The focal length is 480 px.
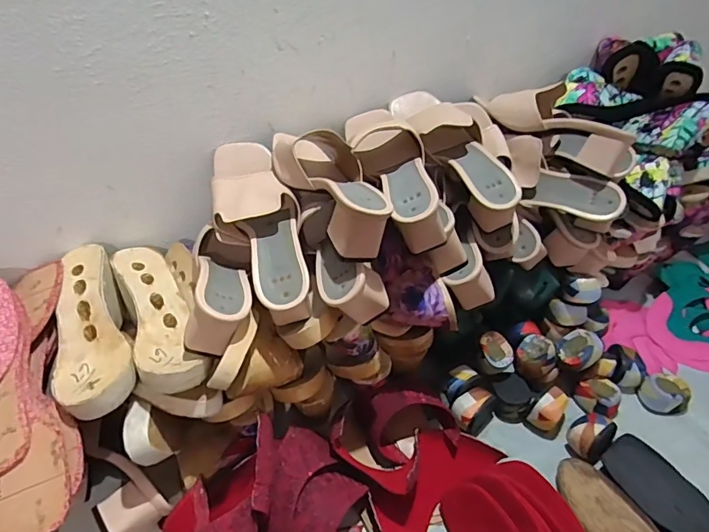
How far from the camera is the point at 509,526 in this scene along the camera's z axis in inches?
19.99

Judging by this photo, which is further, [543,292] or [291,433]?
[543,292]

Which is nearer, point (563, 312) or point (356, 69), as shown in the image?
point (356, 69)

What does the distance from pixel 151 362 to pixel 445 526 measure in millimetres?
386

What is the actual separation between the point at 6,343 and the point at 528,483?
0.579 metres

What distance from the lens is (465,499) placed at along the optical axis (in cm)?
54.7

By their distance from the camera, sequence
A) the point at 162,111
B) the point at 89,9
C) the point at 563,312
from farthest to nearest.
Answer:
1. the point at 563,312
2. the point at 162,111
3. the point at 89,9

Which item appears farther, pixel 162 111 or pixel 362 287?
pixel 162 111

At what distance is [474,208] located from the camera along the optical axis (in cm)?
63.8

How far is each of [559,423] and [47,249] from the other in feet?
2.341

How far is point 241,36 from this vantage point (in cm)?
55.4

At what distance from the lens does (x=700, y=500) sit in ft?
1.911

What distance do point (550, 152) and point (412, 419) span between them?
433mm

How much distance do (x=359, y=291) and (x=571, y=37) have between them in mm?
674

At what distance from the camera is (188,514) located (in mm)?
534

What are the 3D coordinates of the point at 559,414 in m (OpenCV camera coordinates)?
(0.279, 0.203, 0.655)

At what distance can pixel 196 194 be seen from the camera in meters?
0.629

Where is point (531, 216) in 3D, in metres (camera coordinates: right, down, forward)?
(0.280, -0.078, 0.758)

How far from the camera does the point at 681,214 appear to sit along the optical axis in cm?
82.0

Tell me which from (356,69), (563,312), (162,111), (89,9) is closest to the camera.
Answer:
(89,9)

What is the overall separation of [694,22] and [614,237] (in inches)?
37.31

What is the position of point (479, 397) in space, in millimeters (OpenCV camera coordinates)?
(170, 179, 657)

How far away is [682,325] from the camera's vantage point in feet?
2.656
